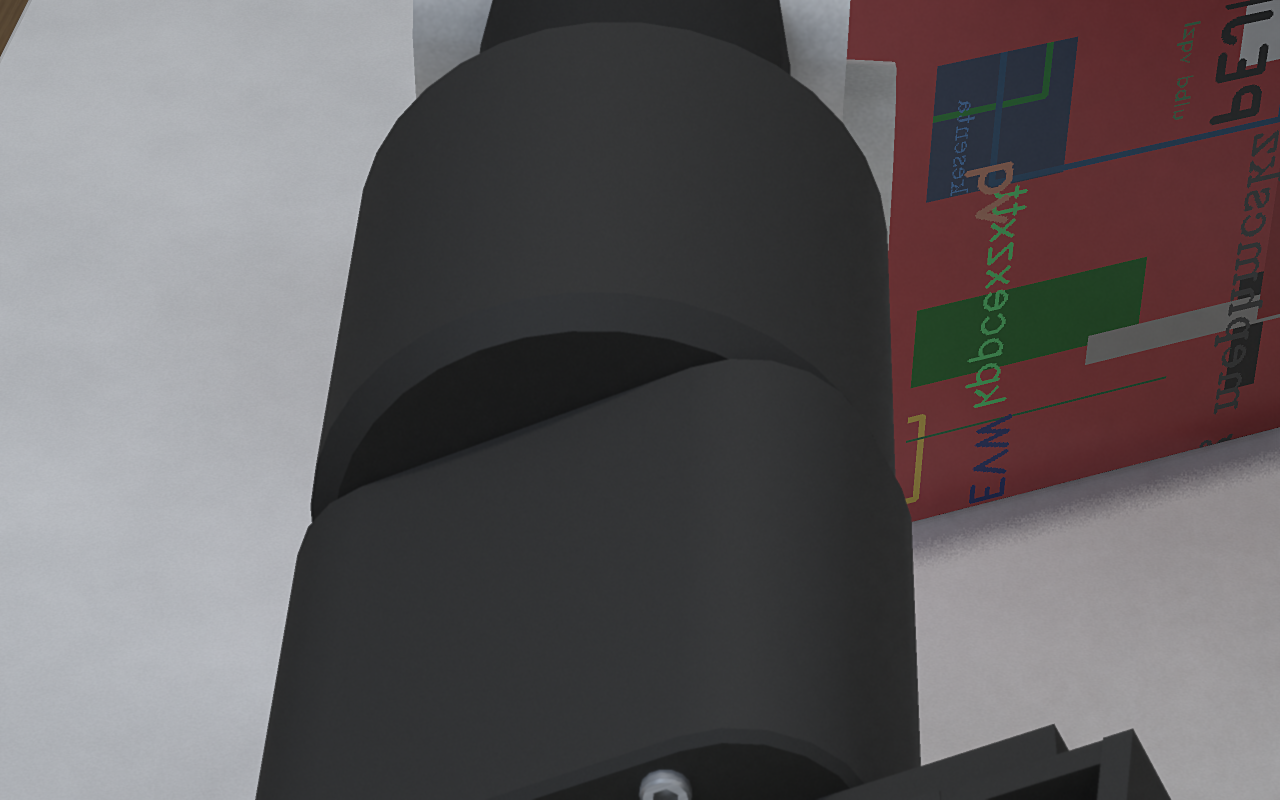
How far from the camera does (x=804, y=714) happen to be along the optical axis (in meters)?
0.345

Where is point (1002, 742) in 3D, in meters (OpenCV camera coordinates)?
(0.034, 0.032, 0.338)

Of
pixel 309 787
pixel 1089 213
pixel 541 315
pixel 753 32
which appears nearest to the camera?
pixel 309 787

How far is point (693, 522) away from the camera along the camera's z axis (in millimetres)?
367

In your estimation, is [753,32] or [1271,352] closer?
[753,32]

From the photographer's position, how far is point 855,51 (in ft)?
2.525

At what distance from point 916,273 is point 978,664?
0.091m

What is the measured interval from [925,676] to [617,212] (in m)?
0.429

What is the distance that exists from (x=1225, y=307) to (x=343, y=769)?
1.739ft

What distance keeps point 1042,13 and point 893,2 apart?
3.9 cm

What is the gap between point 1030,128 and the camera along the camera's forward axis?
0.802 m

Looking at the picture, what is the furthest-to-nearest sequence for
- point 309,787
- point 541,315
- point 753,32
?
1. point 753,32
2. point 541,315
3. point 309,787

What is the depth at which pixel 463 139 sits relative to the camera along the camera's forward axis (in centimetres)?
42.0

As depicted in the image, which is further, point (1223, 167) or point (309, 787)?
point (1223, 167)

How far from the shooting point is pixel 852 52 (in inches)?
30.29

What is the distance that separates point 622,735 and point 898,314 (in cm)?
47.9

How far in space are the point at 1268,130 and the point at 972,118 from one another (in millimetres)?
82

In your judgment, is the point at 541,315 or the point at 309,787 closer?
the point at 309,787

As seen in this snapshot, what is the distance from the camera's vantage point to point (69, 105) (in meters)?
1.002

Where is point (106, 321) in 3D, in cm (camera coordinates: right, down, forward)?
(-13.7, -2.0, 91.9)

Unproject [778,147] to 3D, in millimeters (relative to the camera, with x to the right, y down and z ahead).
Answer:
(16, -30, 420)

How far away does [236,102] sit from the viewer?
3.299 feet

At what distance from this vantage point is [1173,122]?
2.687 ft
